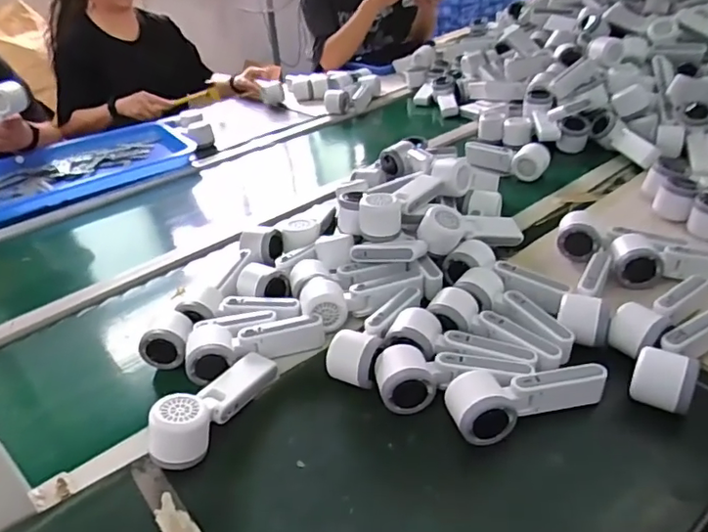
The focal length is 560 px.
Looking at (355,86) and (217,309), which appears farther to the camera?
(355,86)

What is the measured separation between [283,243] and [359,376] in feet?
1.06

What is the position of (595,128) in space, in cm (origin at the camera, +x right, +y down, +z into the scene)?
(47.0, -26.8, 110.3)

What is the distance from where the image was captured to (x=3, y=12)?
2369mm

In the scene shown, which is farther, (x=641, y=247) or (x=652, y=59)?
(x=652, y=59)

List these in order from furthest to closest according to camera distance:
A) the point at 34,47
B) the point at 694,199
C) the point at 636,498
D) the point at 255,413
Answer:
the point at 34,47 > the point at 694,199 > the point at 255,413 > the point at 636,498

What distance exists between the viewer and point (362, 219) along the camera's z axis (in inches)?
31.82

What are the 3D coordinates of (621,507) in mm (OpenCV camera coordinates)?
(239, 216, 505)

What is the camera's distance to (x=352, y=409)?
618 millimetres

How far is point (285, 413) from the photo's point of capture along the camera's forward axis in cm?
62.4

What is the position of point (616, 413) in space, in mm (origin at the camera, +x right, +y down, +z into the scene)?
(280, 157, 602)

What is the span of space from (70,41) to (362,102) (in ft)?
2.93

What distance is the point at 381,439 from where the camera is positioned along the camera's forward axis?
587 millimetres

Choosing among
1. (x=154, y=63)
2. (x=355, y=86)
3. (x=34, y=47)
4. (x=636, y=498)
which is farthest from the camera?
(x=34, y=47)

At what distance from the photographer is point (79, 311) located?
0.85m

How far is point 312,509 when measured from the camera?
0.53 metres

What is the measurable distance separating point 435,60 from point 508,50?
22.9 cm

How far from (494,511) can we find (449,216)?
0.40 m

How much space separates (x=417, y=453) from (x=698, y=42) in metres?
1.11

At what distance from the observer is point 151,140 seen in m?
1.43

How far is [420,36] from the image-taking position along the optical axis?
195.7 centimetres

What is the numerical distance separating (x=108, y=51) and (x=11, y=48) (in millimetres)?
958

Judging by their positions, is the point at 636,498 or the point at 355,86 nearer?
the point at 636,498
